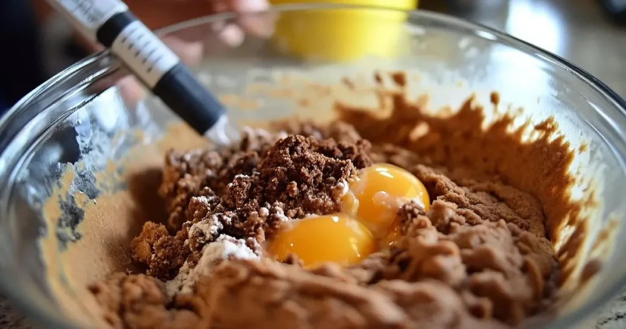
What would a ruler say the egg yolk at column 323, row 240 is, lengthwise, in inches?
approx. 1.5 in
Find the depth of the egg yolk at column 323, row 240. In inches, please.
approx. 12.8 in
